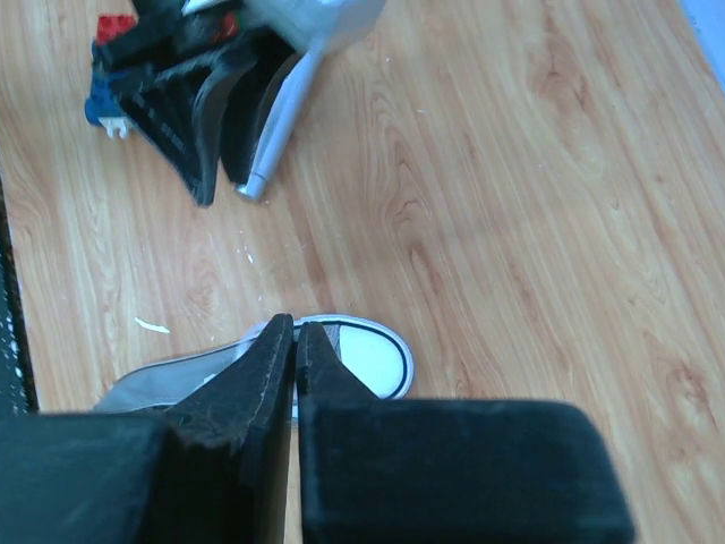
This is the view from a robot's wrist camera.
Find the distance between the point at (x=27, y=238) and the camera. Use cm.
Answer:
42.4 cm
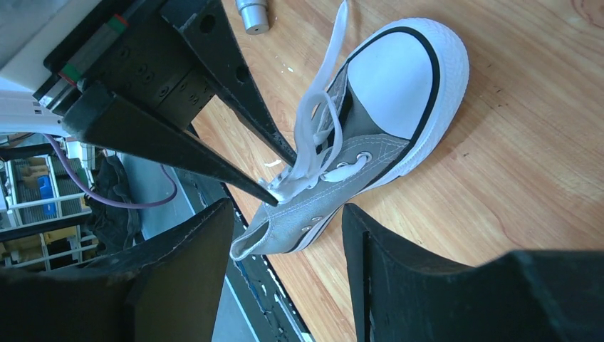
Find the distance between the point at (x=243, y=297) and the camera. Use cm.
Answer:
45.8 cm
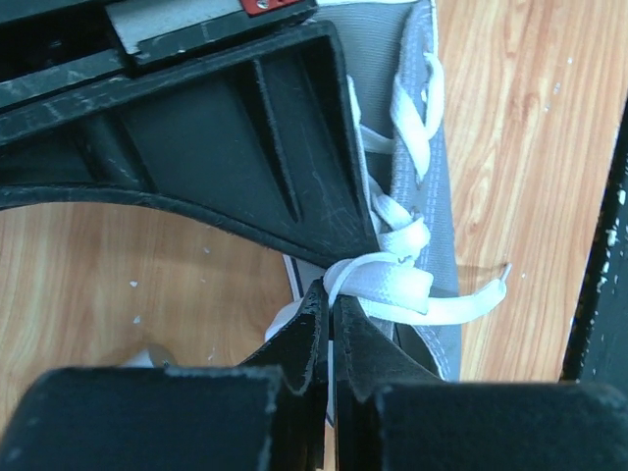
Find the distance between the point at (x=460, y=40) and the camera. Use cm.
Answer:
21.3 cm
